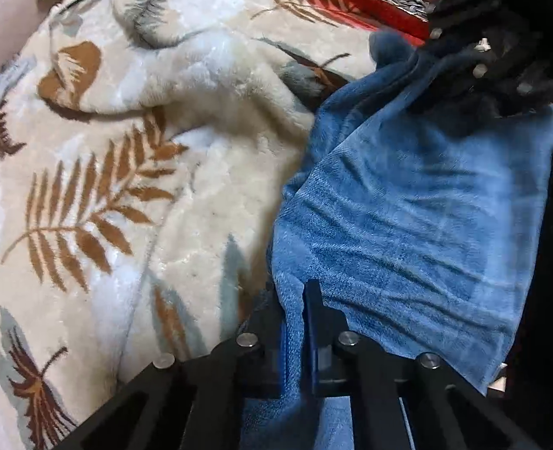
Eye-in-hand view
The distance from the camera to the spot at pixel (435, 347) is 10.6cm.
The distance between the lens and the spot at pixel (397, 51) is 11.7cm.
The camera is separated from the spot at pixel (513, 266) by 10.7cm.
